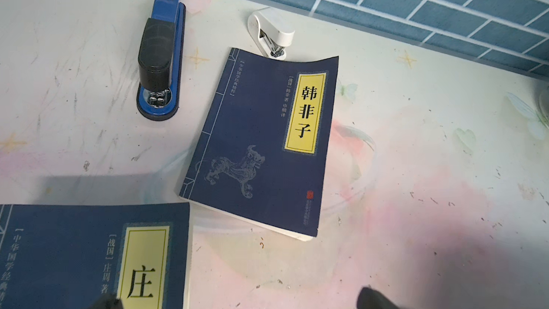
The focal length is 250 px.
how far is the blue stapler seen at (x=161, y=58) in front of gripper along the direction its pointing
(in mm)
Approx. 162 mm.
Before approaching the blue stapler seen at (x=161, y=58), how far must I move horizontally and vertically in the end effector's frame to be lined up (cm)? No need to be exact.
It's 7 cm to the left and 6 cm up.
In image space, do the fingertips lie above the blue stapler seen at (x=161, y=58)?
No.
